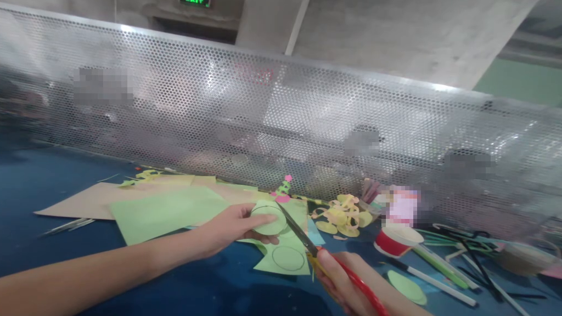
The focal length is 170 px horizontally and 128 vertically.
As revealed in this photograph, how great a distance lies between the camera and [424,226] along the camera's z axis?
53.8 centimetres

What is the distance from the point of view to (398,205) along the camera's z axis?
509mm

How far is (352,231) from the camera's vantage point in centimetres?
41.9

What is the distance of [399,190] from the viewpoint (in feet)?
1.67

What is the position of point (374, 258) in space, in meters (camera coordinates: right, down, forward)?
(0.190, 0.273, 0.365)

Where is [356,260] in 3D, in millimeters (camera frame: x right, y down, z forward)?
(95, 174, 225)

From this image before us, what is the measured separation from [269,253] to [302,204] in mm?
227

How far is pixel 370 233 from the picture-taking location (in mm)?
464

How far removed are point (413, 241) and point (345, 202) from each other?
5.92 inches

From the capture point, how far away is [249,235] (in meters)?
0.26

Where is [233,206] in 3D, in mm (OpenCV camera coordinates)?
(-73, 98, 257)

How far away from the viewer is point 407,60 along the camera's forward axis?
1738mm

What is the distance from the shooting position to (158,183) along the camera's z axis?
439 mm

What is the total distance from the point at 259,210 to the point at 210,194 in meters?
0.24

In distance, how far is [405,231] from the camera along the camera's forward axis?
384 mm
